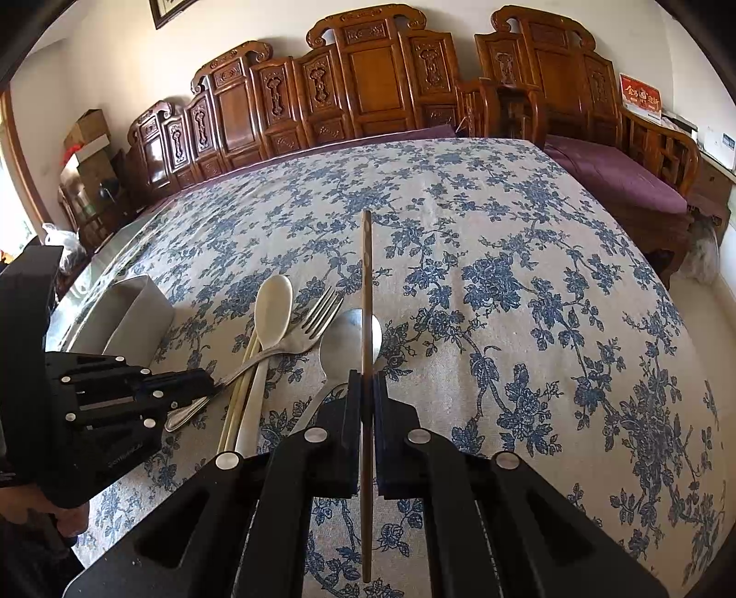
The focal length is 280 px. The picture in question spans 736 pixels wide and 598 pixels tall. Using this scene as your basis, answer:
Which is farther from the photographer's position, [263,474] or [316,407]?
[316,407]

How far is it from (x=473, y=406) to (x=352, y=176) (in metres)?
0.391

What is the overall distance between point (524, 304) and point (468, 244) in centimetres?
8.5

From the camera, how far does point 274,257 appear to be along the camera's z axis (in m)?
0.296

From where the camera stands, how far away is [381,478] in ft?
0.222

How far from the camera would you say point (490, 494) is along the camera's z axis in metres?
0.061

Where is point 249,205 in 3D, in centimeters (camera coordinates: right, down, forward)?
(-20.2, -18.1, 43.5)

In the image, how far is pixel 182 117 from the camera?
107.2cm

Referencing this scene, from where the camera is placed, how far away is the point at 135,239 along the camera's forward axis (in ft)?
1.748

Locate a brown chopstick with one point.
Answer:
(365, 285)

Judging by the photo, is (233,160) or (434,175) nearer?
(434,175)

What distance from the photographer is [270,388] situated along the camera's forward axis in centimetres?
18.4

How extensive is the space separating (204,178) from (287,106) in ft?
2.106

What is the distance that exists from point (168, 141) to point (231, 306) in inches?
68.23

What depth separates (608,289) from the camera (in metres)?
0.177

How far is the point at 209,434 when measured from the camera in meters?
0.165

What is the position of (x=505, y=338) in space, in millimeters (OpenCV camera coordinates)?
(94, 19, 173)

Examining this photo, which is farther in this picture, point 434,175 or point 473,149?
point 473,149
